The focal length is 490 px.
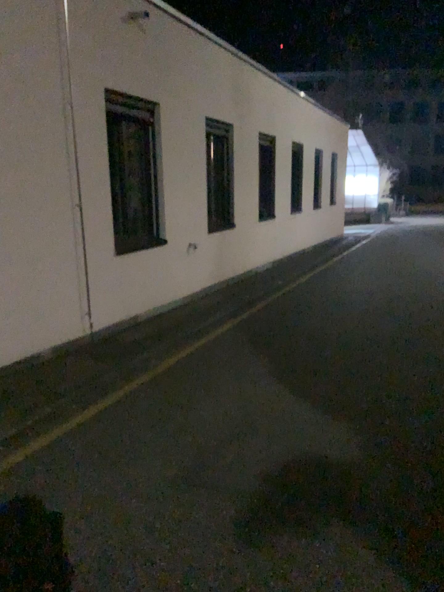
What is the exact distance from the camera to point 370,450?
2.94m

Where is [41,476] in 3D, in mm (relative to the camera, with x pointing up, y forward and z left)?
(-1048, 2771, 1006)

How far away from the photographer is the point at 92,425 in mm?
3389

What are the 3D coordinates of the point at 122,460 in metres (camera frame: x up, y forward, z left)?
(-1.01, 2.92, 0.58)

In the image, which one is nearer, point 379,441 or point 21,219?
point 379,441

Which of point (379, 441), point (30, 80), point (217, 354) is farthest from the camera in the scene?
point (217, 354)

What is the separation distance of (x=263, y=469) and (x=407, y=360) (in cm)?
220

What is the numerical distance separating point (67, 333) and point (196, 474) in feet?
8.28

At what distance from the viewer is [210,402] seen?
3748 mm

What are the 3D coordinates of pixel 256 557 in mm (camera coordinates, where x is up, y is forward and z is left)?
(-1132, 2090, -151)

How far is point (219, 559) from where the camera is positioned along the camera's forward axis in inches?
82.1

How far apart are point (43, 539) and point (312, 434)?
1.68m

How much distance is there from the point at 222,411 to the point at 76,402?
1.13 metres

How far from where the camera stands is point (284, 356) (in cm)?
474

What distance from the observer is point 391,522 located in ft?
7.52

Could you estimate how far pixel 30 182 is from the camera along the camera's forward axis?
420 centimetres

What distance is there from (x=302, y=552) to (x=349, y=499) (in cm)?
48

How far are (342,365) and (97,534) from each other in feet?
8.92

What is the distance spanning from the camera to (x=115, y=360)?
4.65 metres

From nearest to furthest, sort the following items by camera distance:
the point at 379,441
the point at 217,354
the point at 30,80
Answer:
the point at 379,441 < the point at 30,80 < the point at 217,354

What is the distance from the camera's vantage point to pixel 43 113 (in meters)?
4.29

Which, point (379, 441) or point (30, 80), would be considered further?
point (30, 80)
